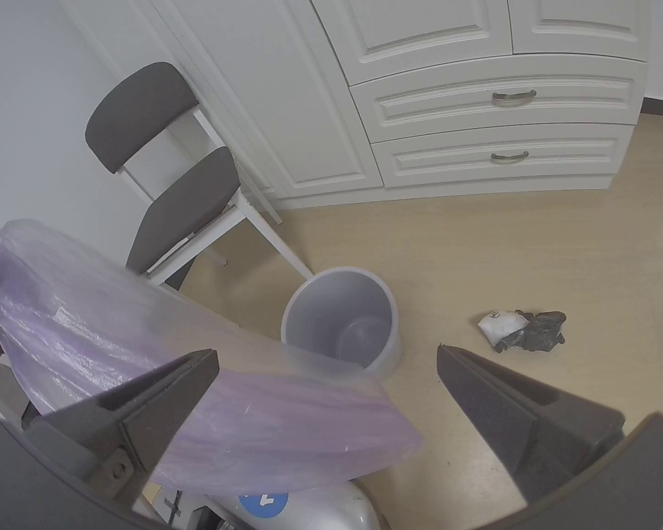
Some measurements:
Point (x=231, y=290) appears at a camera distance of 0.94 m.
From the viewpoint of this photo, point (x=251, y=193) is 1.00 m away.
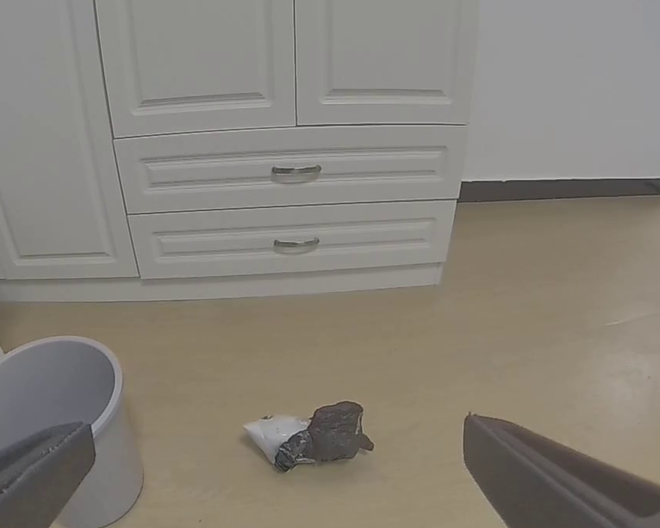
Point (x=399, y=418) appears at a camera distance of 0.74 m.
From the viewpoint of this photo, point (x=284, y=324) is 0.96 m away.
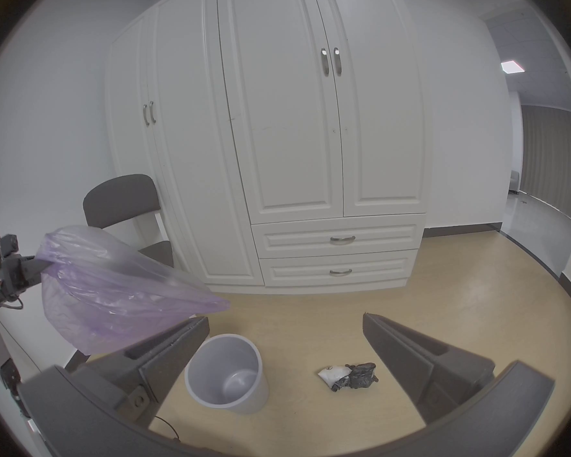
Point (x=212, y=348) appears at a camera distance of 0.44 m.
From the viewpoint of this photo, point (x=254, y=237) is 0.76 m away.
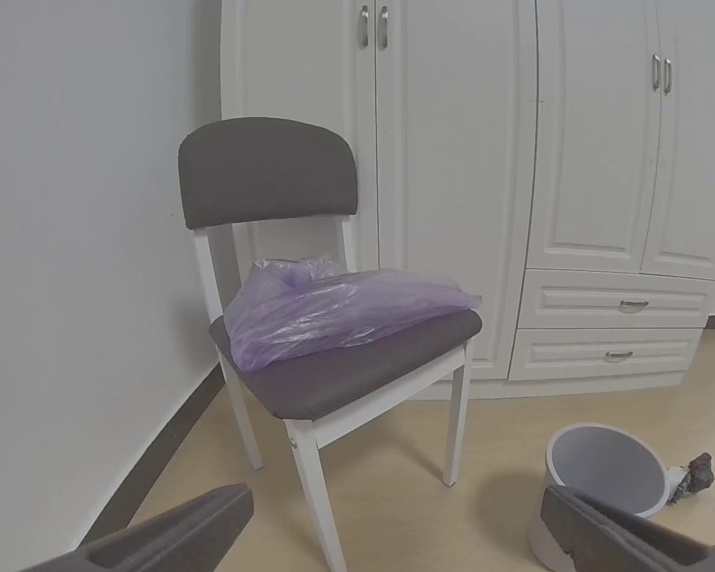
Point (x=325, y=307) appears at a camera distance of 0.39 m.
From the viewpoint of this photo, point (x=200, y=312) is 1.05 m away.
